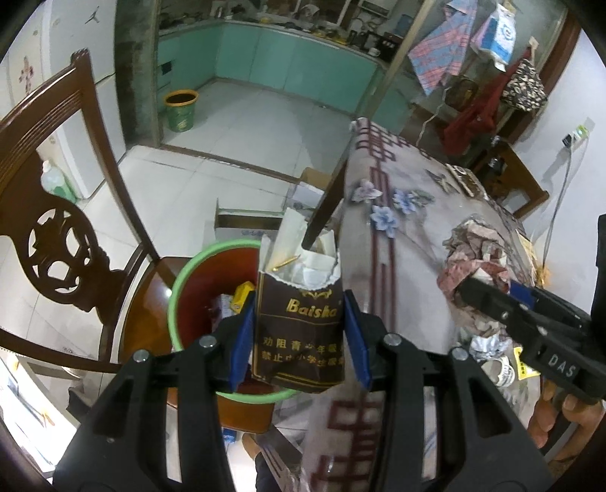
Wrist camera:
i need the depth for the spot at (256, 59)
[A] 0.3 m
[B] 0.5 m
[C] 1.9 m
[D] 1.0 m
[C] 1.9 m
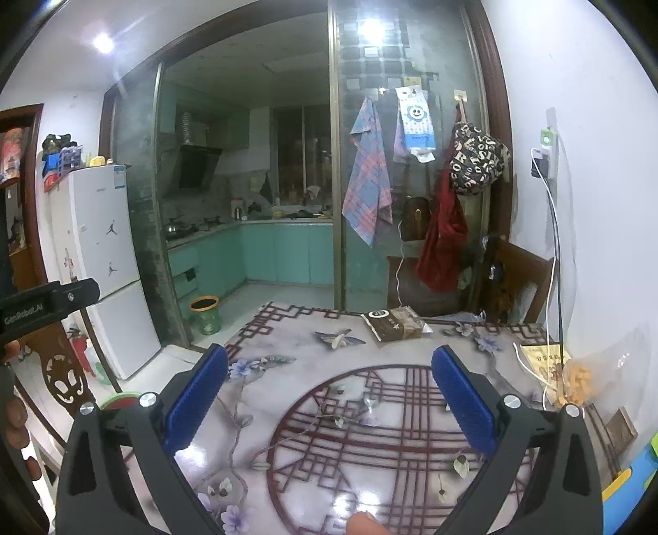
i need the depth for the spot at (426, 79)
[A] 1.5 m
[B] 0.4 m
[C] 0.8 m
[C] 0.8 m
